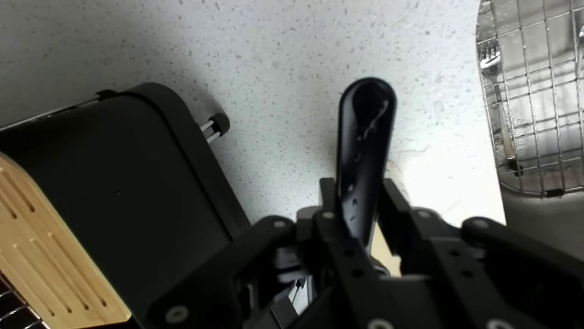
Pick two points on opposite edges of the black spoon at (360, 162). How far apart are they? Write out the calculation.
Physical span ≈ 1.9 cm
Opposite edges: (337, 159), (384, 166)
Apparent span = √((384 − 337)² + (166 − 159)²) = 48 px
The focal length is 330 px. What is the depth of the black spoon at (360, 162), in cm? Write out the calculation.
Depth = focal length × physical span ÷ apparent span = 330 × 1.9 ÷ 48 = 13.1 cm
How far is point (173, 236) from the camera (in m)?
0.215
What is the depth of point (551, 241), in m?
0.438
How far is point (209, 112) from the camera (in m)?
0.325
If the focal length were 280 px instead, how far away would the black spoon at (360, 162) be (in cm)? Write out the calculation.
Depth = focal length × physical span ÷ apparent span = 280 × 1.9 ÷ 48 = 11.1 cm
